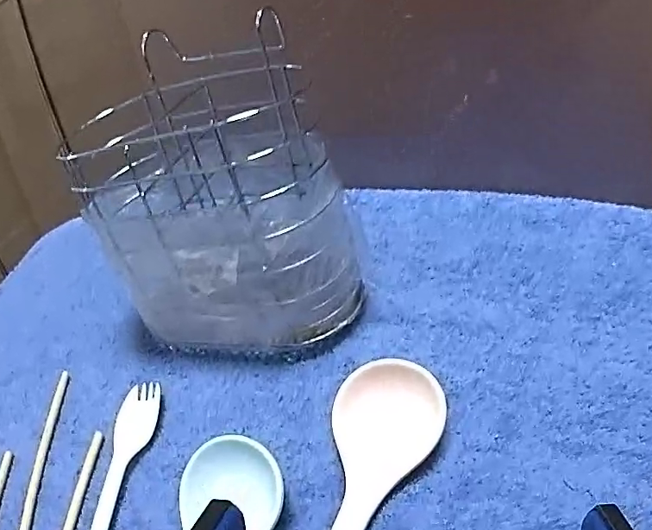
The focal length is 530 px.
depth of the point at x=209, y=328: 11 inches
depth of the point at x=281, y=347: 11 inches
depth of the point at x=618, y=82: 12 inches
depth of the point at x=640, y=529: 6 inches
depth of the point at x=508, y=304: 11 inches
depth of the point at x=260, y=204: 9 inches
camera depth of the point at x=163, y=460: 10 inches
